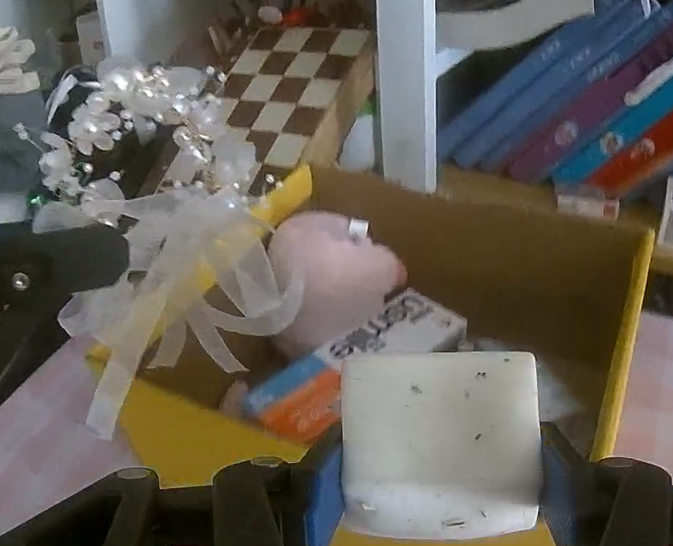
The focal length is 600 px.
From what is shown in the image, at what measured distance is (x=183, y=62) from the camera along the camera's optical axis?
74.7 centimetres

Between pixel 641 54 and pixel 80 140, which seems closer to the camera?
pixel 80 140

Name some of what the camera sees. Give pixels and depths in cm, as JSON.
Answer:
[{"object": "white speckled block", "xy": [439, 434], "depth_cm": 13.1}, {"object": "pink plush toy", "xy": [337, 271], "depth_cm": 35.6}, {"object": "yellow box", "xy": [626, 336], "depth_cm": 25.7}]

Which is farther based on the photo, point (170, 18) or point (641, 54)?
point (170, 18)

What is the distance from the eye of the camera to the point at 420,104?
1.462 feet

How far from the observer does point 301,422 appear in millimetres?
333

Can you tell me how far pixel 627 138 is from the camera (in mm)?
458

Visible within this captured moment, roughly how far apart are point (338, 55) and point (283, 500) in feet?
1.564

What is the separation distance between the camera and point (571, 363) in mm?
395

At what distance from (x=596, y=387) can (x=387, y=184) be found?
0.196m

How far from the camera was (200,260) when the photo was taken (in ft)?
0.665

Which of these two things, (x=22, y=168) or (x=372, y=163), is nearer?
(x=22, y=168)

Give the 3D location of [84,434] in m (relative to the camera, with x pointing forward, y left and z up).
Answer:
(0.394, 0.182, -0.110)

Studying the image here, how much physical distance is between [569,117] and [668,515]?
464 mm

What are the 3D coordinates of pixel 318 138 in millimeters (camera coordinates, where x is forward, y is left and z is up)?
(488, 17, 109)

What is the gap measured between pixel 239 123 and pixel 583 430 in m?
0.371

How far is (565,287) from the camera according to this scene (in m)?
0.367

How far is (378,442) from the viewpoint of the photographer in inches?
5.18
